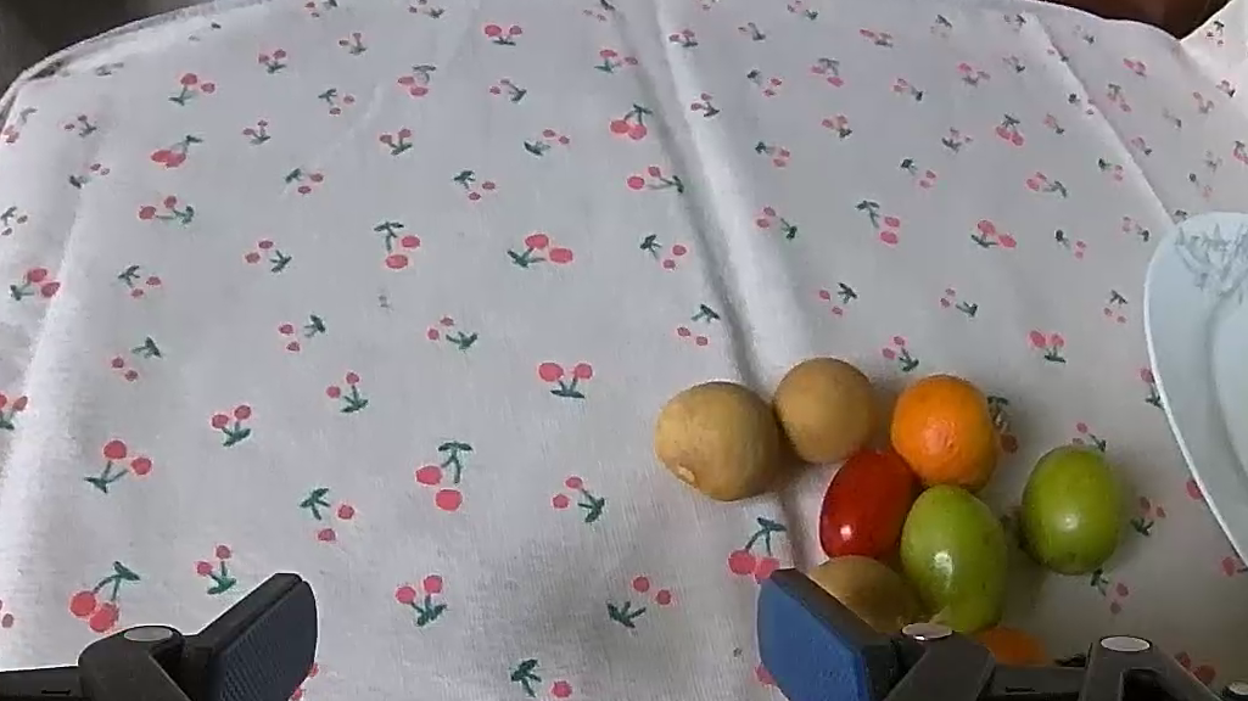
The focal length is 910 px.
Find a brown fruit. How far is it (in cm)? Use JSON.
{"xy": [717, 437], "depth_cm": 20.8}
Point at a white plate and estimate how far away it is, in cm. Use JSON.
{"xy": [1231, 282], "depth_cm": 27.1}
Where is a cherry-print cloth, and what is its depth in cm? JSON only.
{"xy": [345, 282], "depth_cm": 25.7}
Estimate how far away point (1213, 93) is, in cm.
36.5
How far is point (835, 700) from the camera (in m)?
0.106
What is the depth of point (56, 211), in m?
0.267
